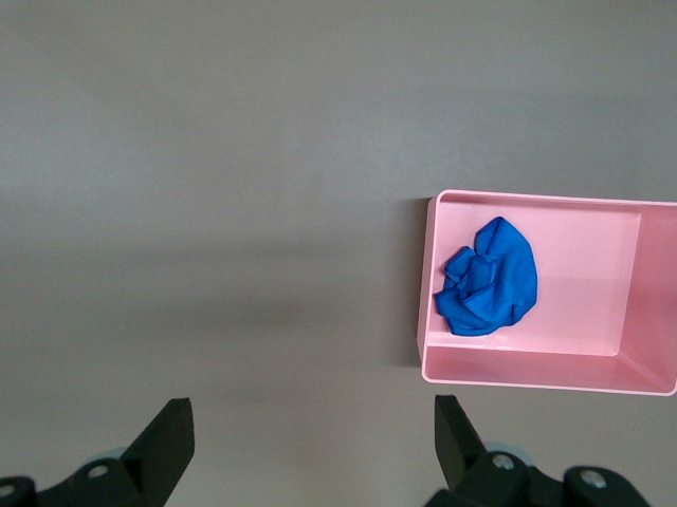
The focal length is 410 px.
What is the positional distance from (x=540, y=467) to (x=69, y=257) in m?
0.80

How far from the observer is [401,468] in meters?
0.65

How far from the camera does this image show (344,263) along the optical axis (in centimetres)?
60.2

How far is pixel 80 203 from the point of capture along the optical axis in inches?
23.67

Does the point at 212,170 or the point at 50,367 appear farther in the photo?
the point at 50,367

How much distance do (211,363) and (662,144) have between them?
0.73 m

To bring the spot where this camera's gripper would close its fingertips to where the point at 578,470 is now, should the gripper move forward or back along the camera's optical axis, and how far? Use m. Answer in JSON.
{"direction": "back", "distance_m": 0.066}

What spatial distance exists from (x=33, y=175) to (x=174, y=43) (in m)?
0.28

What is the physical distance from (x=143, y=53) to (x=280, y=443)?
0.61 m

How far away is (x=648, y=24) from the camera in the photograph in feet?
1.78

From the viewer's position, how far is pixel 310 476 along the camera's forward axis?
2.150 feet

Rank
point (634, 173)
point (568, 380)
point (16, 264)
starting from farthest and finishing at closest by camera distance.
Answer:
point (16, 264) > point (634, 173) > point (568, 380)

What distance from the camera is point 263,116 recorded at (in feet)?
1.89

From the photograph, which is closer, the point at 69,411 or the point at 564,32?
the point at 564,32

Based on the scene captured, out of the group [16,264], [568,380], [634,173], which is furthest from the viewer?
[16,264]

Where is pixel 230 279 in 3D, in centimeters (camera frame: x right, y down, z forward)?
(-16.5, 3.6, 61.1)

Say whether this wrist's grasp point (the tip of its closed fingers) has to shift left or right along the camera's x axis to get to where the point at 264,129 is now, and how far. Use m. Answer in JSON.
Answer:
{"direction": "left", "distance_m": 0.097}

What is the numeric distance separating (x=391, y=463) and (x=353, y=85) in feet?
1.89

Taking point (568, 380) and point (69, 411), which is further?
point (69, 411)

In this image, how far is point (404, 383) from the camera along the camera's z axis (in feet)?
2.06

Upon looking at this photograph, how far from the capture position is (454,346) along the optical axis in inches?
24.33

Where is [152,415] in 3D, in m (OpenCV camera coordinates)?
(-0.300, 0.256, 0.648)

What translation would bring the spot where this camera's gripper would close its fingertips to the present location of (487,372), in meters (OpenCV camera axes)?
(0.209, 0.100, 0.390)

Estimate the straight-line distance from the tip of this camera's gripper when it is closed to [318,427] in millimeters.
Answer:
524

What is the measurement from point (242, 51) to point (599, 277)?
1.982ft

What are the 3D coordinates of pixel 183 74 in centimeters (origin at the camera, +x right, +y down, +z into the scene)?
(-22.1, -25.4, 57.0)

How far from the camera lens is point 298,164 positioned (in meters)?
0.58
